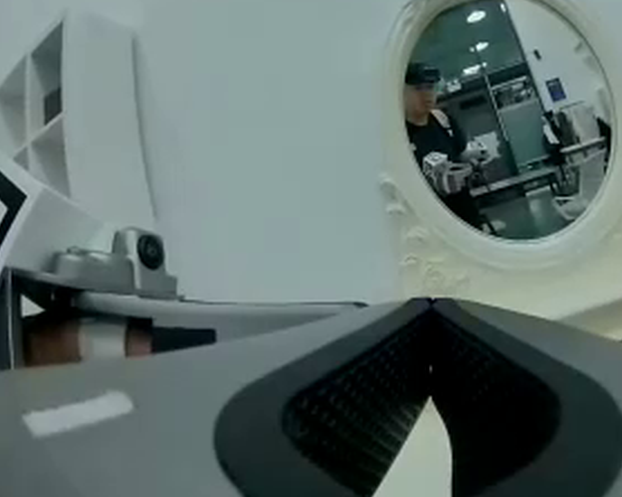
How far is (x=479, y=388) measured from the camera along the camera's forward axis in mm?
81

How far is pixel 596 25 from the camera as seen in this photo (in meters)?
0.39

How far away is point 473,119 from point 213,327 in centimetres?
63.9

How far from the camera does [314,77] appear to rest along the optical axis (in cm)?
73.4

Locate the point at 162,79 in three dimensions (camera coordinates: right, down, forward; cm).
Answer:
(-48.6, -47.4, 98.8)

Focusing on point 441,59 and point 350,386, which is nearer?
point 350,386

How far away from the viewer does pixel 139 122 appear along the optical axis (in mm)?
1071

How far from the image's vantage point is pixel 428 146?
0.66 m

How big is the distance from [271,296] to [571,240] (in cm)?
73.2

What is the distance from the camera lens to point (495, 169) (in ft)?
2.01

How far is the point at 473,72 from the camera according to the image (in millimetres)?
572

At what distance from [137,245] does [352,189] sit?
0.62 m

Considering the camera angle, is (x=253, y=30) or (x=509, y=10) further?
(x=253, y=30)

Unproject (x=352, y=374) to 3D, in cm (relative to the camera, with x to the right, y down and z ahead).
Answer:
(0.8, 2.9, 7.9)

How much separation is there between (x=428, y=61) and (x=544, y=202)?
0.40m

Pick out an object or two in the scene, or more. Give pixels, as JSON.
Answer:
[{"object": "mirror", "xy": [511, 119]}]

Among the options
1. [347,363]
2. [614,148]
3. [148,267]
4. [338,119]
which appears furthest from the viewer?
[338,119]

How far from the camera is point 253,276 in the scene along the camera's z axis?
965mm
